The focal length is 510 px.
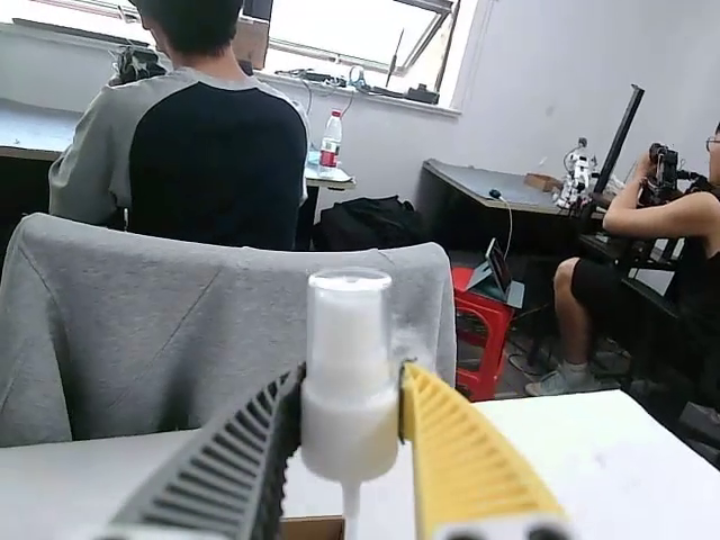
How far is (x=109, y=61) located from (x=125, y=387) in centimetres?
179.8

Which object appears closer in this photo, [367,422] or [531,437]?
[367,422]

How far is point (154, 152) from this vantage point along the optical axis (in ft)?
2.699

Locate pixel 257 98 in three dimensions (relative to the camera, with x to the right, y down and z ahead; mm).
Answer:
(-181, -302, 878)

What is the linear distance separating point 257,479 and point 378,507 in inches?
17.70

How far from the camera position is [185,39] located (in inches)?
31.81

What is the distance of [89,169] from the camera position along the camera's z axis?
2.762ft

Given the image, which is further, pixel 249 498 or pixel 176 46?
pixel 176 46

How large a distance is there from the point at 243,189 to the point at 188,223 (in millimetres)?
111

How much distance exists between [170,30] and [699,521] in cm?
97.1

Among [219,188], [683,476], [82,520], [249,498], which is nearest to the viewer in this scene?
[249,498]

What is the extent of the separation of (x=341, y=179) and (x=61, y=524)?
47.67 inches

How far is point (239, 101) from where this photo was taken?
85.8cm

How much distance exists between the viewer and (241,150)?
0.869m

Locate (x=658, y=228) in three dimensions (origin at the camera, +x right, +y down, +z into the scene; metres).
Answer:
(0.855, -0.128, 1.470)

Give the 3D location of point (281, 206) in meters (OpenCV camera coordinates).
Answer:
(-0.151, -0.125, 0.953)

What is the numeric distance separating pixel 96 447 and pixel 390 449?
1.705 feet

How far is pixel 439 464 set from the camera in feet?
0.297

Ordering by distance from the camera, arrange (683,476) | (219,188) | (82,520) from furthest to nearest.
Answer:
(219,188), (683,476), (82,520)

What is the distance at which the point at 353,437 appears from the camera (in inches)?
4.54

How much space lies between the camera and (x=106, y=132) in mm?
821

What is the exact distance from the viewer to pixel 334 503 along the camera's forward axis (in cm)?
49.8

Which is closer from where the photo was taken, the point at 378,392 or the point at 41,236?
the point at 378,392
